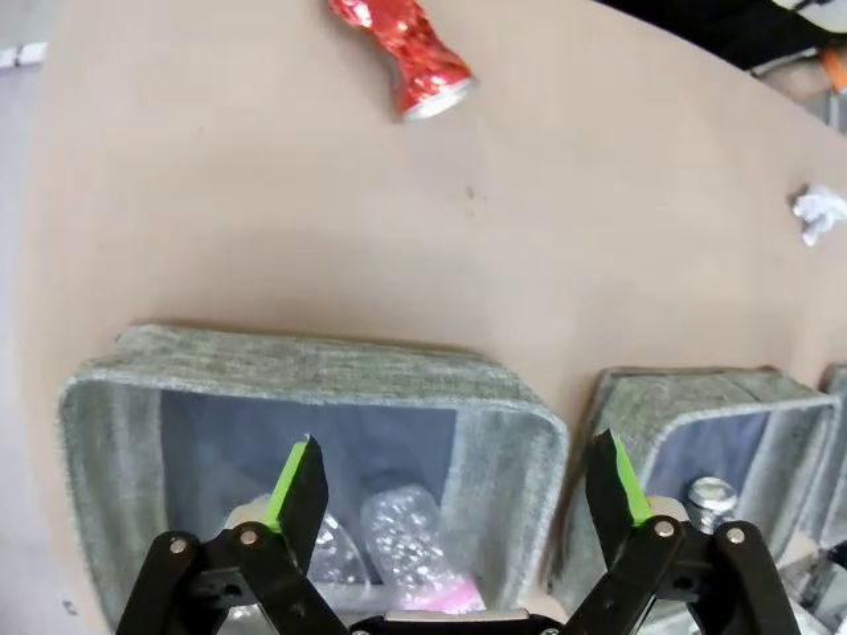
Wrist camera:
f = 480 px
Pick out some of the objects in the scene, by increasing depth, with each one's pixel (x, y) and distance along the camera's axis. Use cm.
1. crushed red can: [433, 78], 24.0 cm
2. gray fabric storage bin: [503, 480], 32.7 cm
3. clear plastic bag: [336, 569], 33.7 cm
4. clear plastic bag: [402, 535], 34.2 cm
5. crumpled white paper: [819, 208], 34.8 cm
6. silver can: [712, 502], 36.8 cm
7. gray fabric storage bin: [766, 431], 41.6 cm

